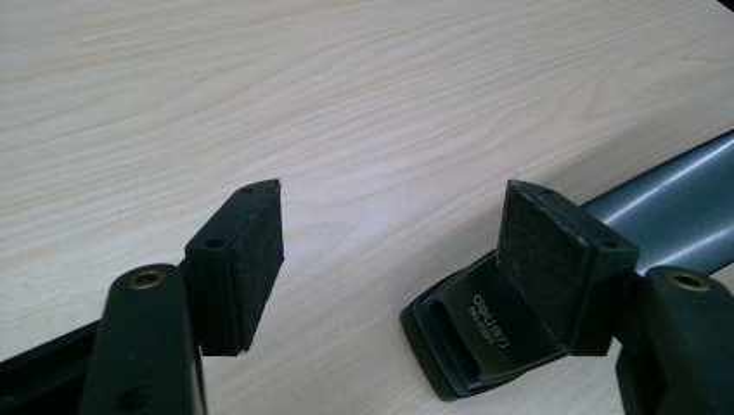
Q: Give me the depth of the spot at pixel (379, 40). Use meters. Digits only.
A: 0.285
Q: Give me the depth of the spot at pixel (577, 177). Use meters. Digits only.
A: 0.247
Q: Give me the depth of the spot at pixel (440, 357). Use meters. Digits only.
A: 0.159
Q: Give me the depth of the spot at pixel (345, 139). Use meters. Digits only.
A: 0.232
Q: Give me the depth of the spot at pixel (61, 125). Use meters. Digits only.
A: 0.204
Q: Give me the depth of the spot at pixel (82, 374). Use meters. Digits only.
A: 0.061
